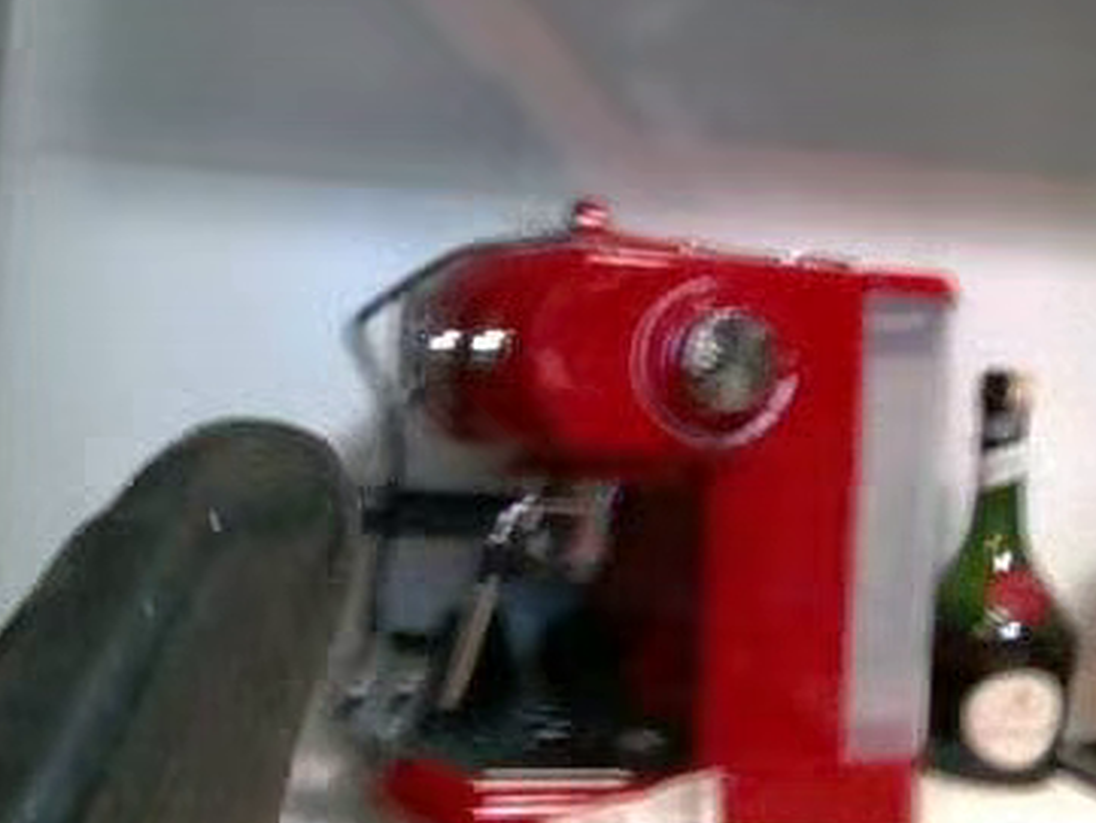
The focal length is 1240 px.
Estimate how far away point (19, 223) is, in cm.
66.0
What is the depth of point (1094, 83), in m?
0.88
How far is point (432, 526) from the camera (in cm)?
58.9
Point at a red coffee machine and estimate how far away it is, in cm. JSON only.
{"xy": [711, 417], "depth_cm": 53.3}
